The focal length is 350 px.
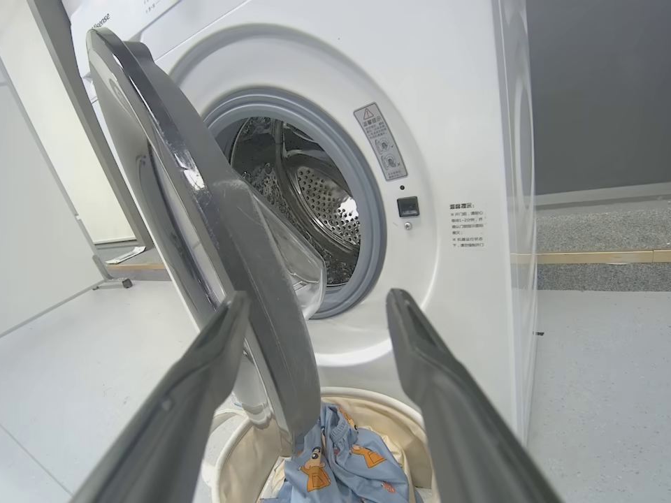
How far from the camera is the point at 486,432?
0.217 ft

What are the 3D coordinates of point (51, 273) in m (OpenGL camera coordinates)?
(-1.525, -0.119, -1.744)

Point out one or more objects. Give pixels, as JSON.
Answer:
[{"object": "drum", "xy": [320, 203]}]

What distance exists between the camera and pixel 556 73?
101.4 cm

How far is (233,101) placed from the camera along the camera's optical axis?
0.441 metres

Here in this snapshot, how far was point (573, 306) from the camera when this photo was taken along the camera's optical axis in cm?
90.2

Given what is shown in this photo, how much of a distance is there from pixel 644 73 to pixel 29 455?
1988 mm

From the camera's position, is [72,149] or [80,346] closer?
[80,346]

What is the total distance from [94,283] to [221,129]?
77.53 inches

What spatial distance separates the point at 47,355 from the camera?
4.608ft

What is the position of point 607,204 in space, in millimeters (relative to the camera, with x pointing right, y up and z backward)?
(825, 143, -1071)

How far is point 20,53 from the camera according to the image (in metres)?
1.471

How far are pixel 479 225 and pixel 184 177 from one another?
27.7 centimetres

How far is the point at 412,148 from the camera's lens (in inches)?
14.09

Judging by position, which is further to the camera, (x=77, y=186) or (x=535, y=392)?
(x=77, y=186)

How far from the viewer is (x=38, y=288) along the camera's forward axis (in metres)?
1.688

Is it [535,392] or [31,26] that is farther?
[31,26]

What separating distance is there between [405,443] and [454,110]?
0.439 metres
